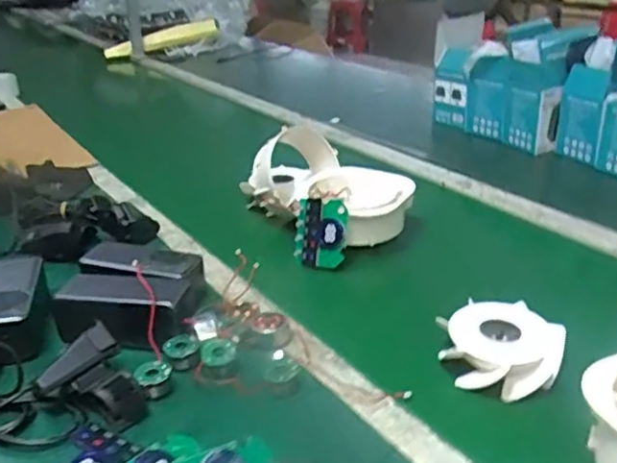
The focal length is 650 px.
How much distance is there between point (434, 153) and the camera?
1.31 m

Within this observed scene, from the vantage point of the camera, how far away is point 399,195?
2.736 ft

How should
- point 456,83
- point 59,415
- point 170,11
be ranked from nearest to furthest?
1. point 59,415
2. point 456,83
3. point 170,11

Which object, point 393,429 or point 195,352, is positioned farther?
point 195,352

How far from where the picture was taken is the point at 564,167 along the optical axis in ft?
3.61

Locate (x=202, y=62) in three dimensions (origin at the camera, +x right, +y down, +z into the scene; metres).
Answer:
(-0.339, -0.541, 2.095)

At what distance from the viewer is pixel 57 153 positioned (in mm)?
1422

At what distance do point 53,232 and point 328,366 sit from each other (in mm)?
409

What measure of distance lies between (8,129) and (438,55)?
0.87 m

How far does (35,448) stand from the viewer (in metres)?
0.53

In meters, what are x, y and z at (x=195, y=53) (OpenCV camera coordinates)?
(-0.361, -0.568, 2.080)

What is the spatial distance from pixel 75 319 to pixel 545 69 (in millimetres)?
845

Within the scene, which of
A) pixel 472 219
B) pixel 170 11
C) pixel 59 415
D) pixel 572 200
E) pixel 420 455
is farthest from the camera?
pixel 170 11

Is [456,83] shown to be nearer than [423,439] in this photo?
No

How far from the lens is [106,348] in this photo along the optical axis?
58.0 cm

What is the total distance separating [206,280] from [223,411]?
238 millimetres

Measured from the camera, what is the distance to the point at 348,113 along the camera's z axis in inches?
70.89

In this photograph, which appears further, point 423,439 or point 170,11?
point 170,11

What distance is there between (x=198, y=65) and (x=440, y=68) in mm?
1044

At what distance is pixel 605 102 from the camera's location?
99.8cm

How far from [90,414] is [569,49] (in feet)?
3.00

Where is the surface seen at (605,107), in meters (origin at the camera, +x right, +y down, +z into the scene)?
(0.462, -0.193, 1.000)

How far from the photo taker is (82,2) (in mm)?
2259
